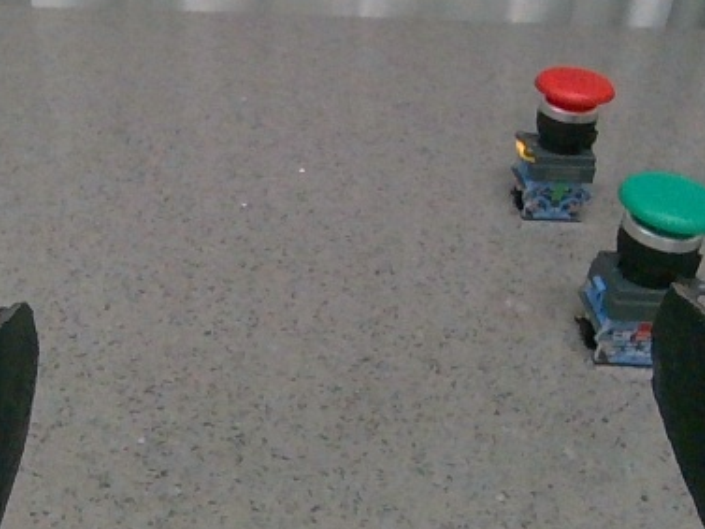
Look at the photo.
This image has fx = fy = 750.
### Determine the axial distance between the fingertips and the green button. Answer in inches.
~5.9 inches

### By how much, and which way, is the green button off to the side of the gripper (inches)?
right by 5.6 inches

